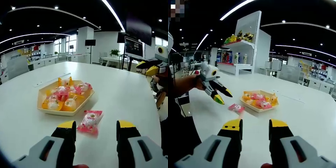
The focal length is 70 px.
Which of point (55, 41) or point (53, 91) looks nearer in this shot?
point (53, 91)

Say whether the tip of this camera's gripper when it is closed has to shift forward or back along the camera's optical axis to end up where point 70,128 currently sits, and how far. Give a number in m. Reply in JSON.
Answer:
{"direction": "back", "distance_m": 0.044}

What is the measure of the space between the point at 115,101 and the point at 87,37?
4446 millimetres

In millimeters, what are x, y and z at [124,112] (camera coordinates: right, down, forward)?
(122, 88, 191)

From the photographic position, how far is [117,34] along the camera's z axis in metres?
3.618

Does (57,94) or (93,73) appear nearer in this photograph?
(57,94)

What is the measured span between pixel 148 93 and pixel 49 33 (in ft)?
18.980

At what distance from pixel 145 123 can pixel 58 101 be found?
26.0 centimetres

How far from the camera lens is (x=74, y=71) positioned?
0.595 m

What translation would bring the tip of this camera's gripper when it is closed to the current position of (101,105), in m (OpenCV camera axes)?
(0.040, 0.018, 0.108)

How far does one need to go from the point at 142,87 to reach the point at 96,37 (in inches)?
207.77

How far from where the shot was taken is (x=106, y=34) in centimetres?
399.6

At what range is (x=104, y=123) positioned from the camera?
0.164 meters

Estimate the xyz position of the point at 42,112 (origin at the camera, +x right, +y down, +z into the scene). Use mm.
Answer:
(-139, 88, 201)

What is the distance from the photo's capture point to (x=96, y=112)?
0.182m

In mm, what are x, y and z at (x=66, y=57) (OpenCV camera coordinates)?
(-724, -1025, 2683)

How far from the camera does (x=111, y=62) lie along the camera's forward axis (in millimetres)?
2236

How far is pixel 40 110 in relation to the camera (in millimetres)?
173

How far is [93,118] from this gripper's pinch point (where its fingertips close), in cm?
4.8

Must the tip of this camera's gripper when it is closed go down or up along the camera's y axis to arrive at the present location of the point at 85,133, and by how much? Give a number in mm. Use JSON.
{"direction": "down", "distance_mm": 60}

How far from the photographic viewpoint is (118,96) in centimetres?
26.8

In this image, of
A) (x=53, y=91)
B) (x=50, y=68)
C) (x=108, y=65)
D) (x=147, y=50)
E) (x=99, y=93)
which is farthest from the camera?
(x=147, y=50)

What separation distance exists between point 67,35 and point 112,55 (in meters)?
4.608

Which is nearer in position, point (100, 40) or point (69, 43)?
point (100, 40)

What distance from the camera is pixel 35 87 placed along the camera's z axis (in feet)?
1.186

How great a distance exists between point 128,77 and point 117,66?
2.195 meters

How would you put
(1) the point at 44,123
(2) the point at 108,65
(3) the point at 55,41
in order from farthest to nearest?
(3) the point at 55,41 > (2) the point at 108,65 > (1) the point at 44,123
